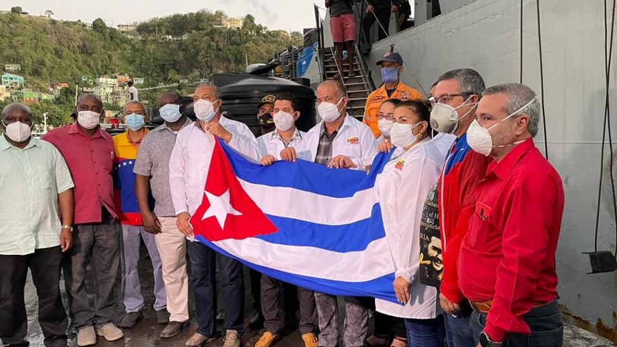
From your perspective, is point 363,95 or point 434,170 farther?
point 363,95

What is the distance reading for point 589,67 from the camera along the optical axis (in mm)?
3837

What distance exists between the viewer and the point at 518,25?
184 inches

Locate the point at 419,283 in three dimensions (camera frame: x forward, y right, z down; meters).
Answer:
(2.67, 0.62, 0.62)

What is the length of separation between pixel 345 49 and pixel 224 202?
647 centimetres

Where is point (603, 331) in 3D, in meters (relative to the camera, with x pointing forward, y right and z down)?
(3.73, 2.30, 1.23)

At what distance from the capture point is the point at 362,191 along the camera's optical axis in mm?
3325

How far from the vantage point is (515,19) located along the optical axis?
471 cm

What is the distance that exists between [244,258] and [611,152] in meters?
2.89

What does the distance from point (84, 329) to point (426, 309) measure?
2873 mm

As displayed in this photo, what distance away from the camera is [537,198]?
5.48ft

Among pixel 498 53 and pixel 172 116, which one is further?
pixel 498 53

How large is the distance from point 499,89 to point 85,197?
334 centimetres

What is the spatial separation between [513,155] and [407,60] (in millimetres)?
6089

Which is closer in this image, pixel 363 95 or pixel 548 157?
pixel 548 157

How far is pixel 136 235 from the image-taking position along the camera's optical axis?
14.7 ft

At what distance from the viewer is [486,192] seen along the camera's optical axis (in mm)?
1874

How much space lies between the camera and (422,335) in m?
2.69

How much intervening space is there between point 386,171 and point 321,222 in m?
0.86

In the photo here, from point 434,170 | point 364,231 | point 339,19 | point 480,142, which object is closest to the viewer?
point 480,142

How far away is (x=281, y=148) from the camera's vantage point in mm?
3967

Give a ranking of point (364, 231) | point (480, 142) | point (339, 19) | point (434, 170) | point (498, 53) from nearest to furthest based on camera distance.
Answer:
point (480, 142)
point (434, 170)
point (364, 231)
point (498, 53)
point (339, 19)

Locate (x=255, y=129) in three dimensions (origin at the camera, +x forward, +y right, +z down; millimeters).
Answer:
(6163, -697, -575)
